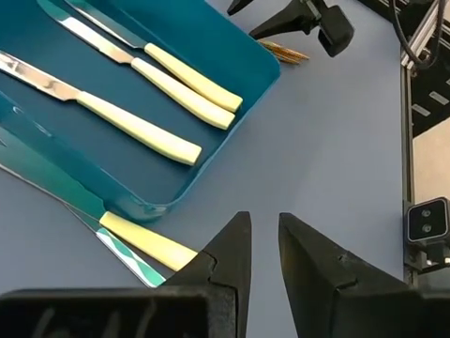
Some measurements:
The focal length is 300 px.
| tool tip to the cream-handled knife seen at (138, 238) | 5.5in |
